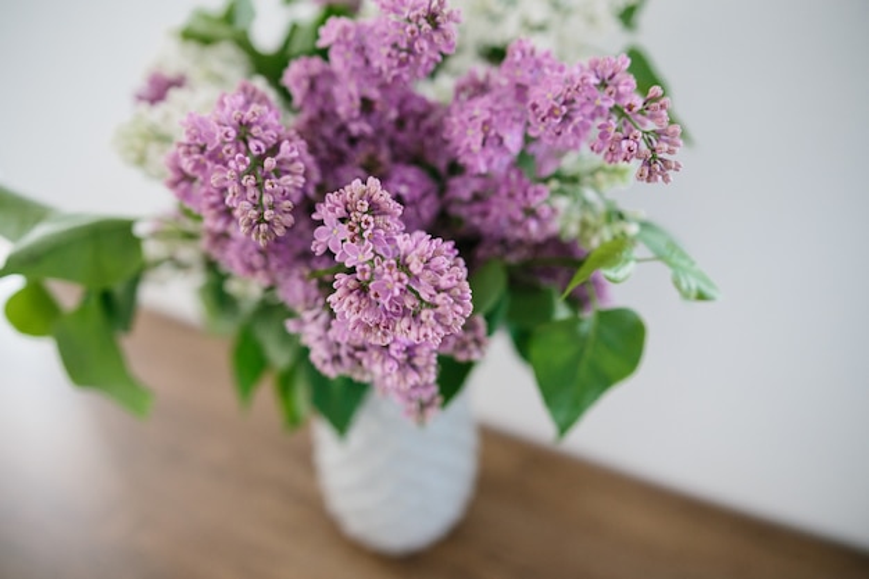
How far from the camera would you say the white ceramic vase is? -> 29.0 inches
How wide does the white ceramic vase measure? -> 5.3 inches
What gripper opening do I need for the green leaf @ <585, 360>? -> 2.1 inches
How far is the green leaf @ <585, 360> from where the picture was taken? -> 21.7 inches
